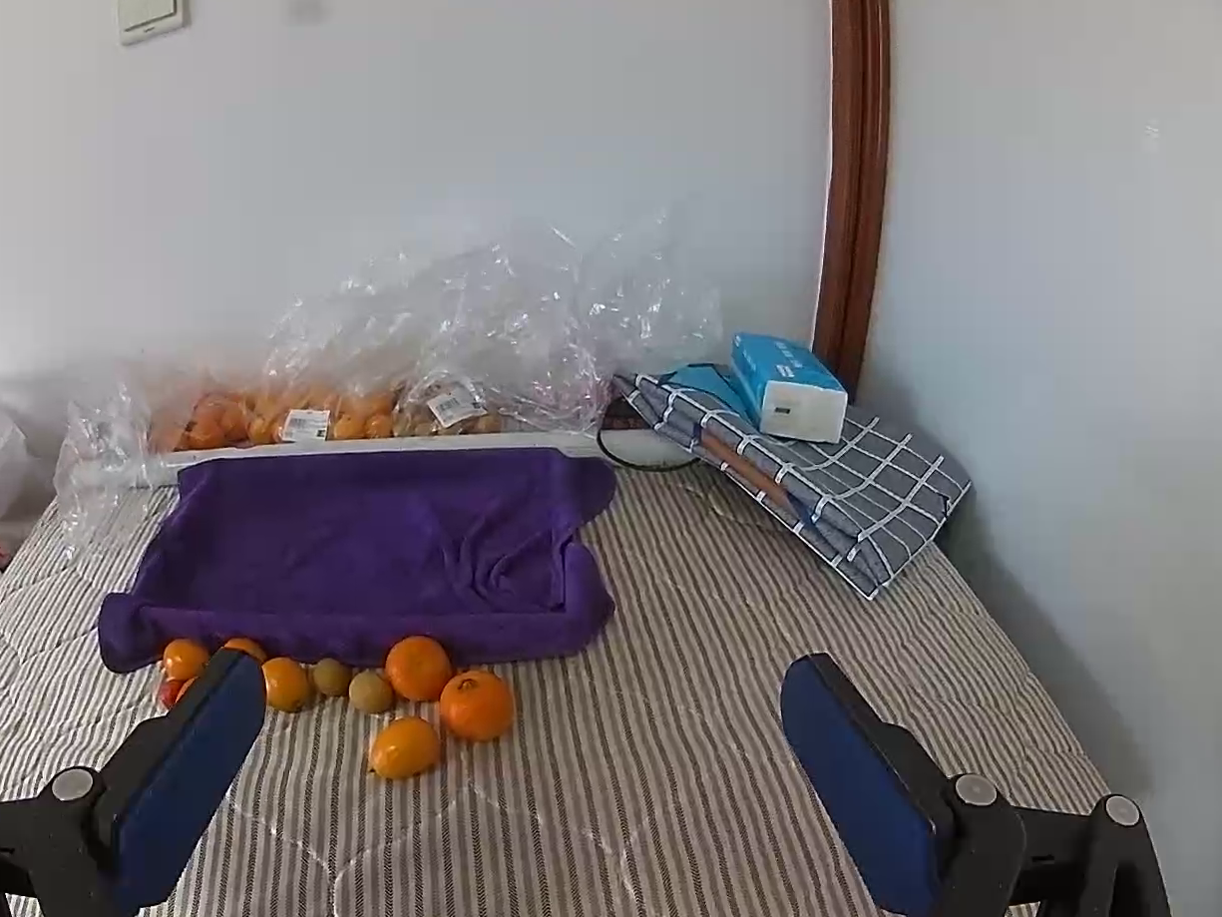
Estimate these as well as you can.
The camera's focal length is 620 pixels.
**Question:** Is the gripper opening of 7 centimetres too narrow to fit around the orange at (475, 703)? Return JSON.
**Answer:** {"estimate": false}

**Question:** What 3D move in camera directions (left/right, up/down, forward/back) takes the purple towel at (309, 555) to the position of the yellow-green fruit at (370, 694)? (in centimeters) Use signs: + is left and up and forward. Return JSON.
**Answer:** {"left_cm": -8.0, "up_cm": -7.0, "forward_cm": -12.4}

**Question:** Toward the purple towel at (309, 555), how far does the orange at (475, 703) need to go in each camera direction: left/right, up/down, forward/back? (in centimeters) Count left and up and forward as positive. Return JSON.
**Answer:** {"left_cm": 14.7, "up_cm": 6.6, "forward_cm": 14.5}

